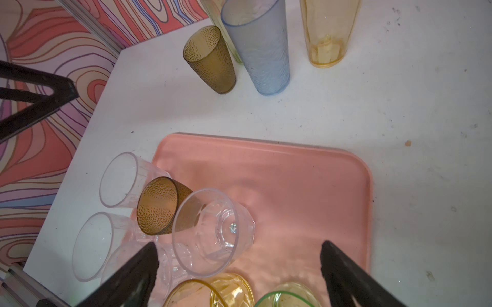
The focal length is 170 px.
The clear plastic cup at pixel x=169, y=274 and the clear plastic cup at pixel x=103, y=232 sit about 11.7 cm from each other.
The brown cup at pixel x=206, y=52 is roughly 6.8 cm across.
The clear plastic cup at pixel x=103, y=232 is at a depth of 24.6 cm.
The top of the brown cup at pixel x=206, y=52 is 9.7 cm above the table.
